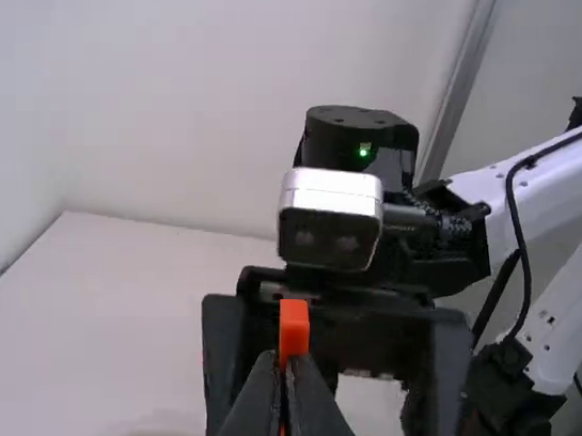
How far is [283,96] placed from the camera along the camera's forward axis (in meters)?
0.847

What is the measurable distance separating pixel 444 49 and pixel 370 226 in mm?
790

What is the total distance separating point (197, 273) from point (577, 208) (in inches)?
25.18

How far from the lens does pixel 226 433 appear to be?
0.195ft

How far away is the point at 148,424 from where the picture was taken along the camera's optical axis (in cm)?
45.9

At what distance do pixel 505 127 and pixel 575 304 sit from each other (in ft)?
1.798

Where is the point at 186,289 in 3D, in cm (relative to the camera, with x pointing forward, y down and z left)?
(75.3, 12.9, 19.0)

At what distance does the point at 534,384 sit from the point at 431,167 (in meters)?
0.541

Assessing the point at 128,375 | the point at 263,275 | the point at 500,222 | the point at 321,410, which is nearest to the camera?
the point at 321,410

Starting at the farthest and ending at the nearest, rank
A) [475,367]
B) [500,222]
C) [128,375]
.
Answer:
1. [128,375]
2. [475,367]
3. [500,222]

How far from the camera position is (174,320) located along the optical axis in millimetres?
675

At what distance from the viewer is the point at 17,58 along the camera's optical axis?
0.672 meters

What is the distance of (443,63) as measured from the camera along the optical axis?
838 millimetres

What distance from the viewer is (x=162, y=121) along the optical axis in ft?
2.799

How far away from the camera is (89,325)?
2.044ft

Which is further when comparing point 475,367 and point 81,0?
point 81,0

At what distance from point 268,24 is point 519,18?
460 millimetres

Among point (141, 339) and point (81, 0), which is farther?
point (81, 0)

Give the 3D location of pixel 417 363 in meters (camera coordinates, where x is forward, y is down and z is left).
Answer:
(0.204, 0.071, -0.061)

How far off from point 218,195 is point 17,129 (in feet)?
1.307

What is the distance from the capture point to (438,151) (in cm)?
86.7

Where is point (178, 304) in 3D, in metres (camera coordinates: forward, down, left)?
(0.711, 0.148, 0.193)
